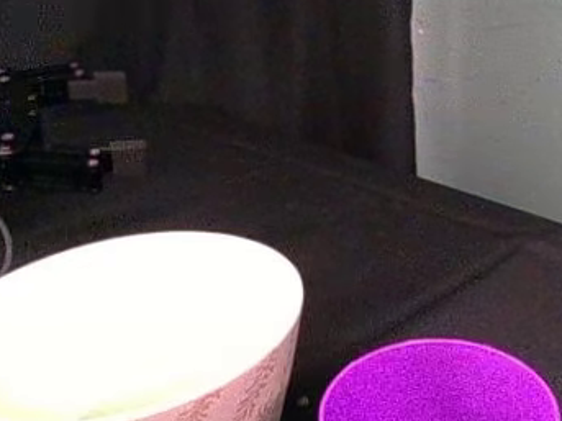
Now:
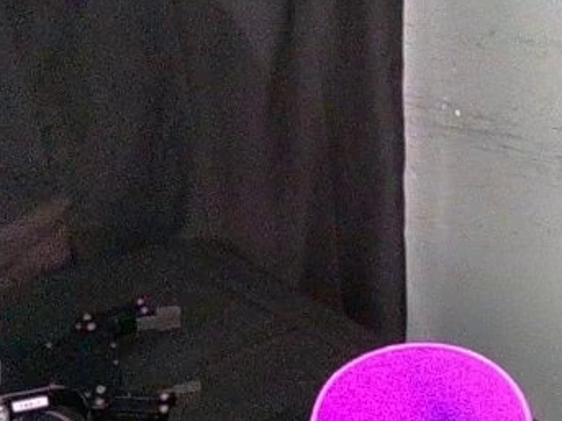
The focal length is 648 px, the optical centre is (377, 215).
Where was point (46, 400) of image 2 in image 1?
out of view
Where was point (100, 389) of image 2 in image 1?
[7, 136]
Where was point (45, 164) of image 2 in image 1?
out of view
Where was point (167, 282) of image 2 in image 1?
[139, 133]
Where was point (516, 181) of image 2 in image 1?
[541, 13]
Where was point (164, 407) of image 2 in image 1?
[94, 161]
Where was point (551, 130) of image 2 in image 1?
out of view
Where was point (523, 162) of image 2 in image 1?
out of view
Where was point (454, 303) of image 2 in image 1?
[470, 176]
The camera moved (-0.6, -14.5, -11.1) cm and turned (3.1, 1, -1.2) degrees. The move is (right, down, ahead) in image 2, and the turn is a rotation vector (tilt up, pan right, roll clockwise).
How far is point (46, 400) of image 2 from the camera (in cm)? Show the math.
Match in image 1: out of view, so can't triangulate
Estimated depth ≈ 43.5 cm
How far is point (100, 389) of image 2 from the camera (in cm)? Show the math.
Match in image 1: (7, 136)
Lens distortion: small
Without the rotation = (7, 136) rotated by (-3.1, -1, 1.2) degrees = (-5, 163)
Parallax in y = 163 - 389 = -226 px
Pixels from centre = 163 - 215 = -52 px
Depth = (focal length × move down - pixels from centre × move ahead) / parallax = (648 × (-14.5) - (-52) × (-11.1)) / (-226) = (-9396 - 577.2) / (-226) = -9973.2 / (-226) = 44.1 cm
